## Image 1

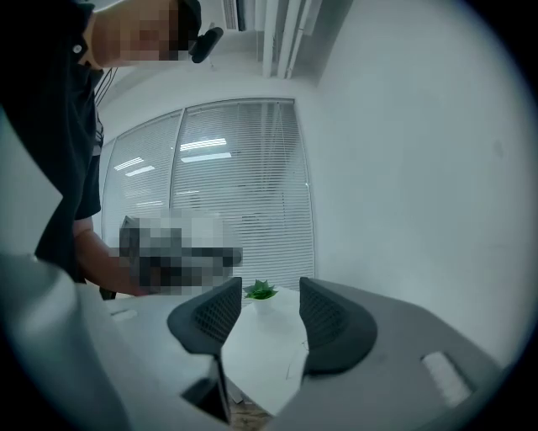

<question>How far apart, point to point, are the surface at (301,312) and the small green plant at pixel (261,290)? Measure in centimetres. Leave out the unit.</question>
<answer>53.3</answer>
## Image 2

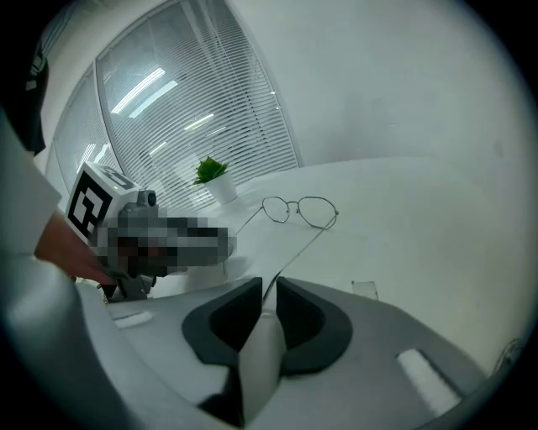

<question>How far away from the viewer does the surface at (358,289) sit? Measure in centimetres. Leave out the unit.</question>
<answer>9.0</answer>
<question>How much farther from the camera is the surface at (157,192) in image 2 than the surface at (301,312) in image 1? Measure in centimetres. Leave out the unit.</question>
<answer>60.3</answer>
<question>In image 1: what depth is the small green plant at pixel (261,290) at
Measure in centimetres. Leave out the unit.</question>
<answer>54.1</answer>
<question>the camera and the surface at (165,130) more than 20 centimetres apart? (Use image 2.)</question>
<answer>Yes</answer>
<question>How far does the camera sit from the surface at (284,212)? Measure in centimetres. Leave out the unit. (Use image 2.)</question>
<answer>25.6</answer>
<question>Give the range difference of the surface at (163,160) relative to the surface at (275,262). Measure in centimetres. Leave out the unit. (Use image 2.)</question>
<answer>46.0</answer>
